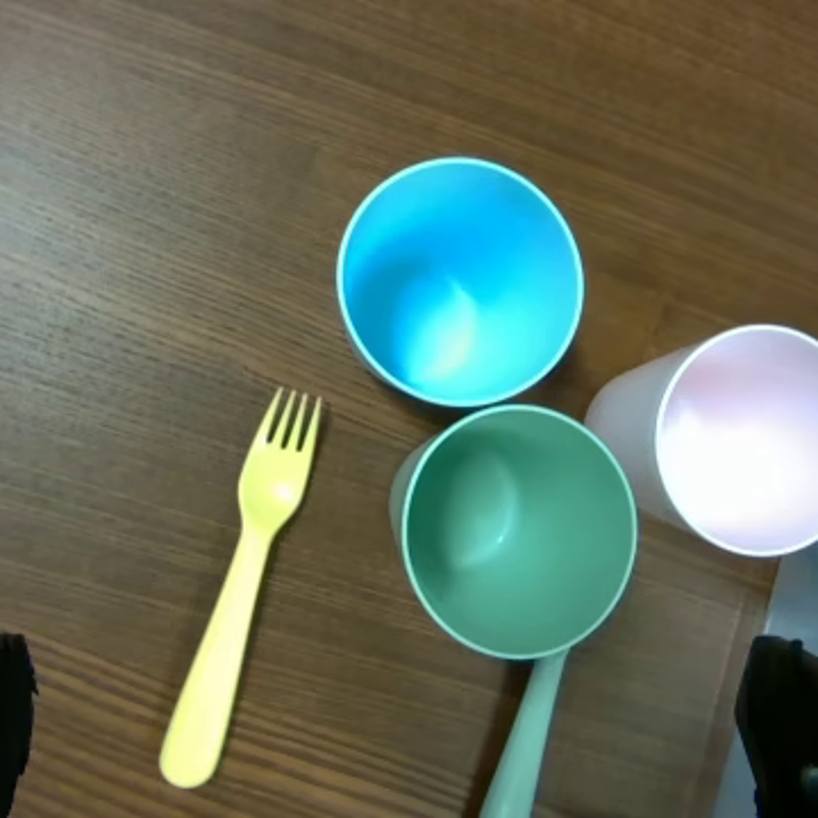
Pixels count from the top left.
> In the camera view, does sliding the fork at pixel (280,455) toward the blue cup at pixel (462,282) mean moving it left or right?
right
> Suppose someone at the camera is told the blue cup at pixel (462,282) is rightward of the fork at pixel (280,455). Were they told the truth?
yes
